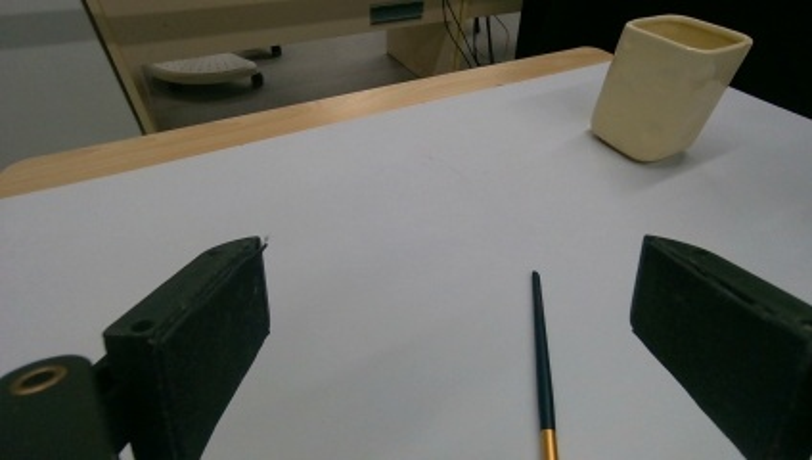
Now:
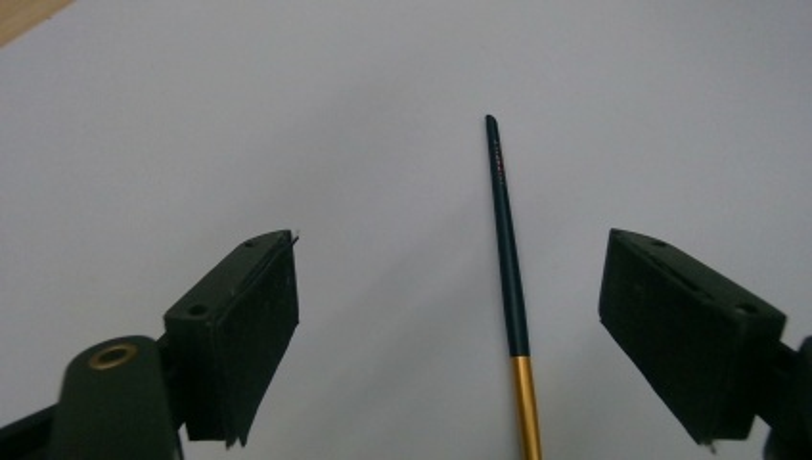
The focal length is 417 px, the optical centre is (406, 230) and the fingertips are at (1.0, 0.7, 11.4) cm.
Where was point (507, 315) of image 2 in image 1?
[540, 397]
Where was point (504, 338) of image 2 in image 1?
[536, 417]
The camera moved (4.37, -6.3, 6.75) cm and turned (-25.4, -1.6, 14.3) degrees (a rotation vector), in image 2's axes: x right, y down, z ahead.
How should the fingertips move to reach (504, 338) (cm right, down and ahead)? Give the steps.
In image 1: (536, 417)
Lens distortion: small
Without the rotation = (536, 417) rotated by (25.4, 1.6, -14.3) degrees = (556, 188)
Parallax in y = 188 - 338 = -150 px
Pixels from centre = 188 - 230 = -42 px
Depth = (focal length · move down - pixels from centre · move ahead) / parallax = (417 · (-6.3) - (-42) · 6.75) / (-150) = (-2627.1 - (-283.5)) / (-150) = -2343.6 / (-150) = 15.6 cm
Right of the camera = (x - centre x) · depth / focal length = (504 - 406) · 15.6 / 417 = 3.7 cm
Down from the camera = (y - centre y) · depth / focal length = (338 - 230) · 15.6 / 417 = 4.0 cm
Offset = (right, down, depth) - fingertips = (3.7, 4.0, 15.6) - (1.0, 0.7, 11.4) = (2.7, 3.3, 4.2) cm
Would the fingertips close on that exact spot? no
